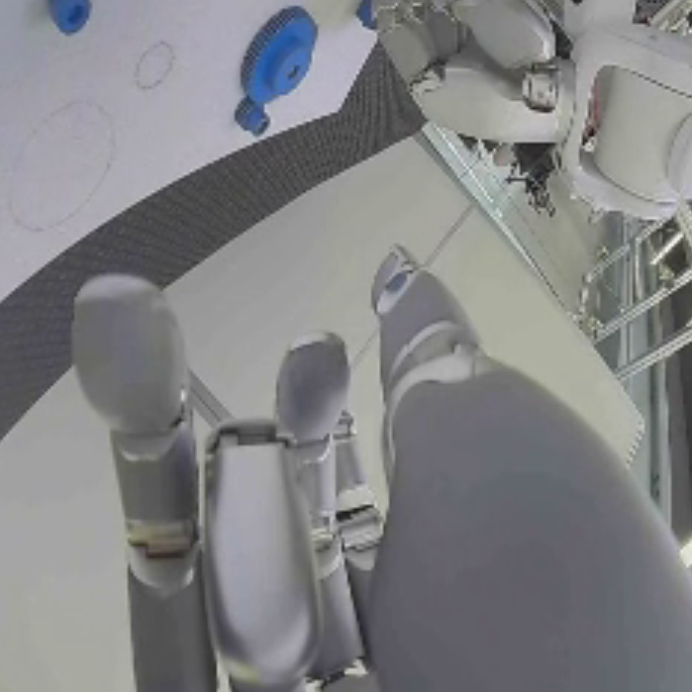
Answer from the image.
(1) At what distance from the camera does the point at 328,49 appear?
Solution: 13.1 inches
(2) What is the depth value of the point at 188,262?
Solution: 17.2 inches
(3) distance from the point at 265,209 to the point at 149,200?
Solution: 8.9 inches
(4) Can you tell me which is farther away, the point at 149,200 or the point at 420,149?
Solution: the point at 420,149
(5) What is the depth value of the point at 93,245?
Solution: 10.7 inches
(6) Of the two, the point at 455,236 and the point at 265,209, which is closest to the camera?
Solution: the point at 265,209
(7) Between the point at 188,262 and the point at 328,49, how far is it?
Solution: 9.0 inches
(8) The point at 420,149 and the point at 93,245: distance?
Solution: 42.9 inches
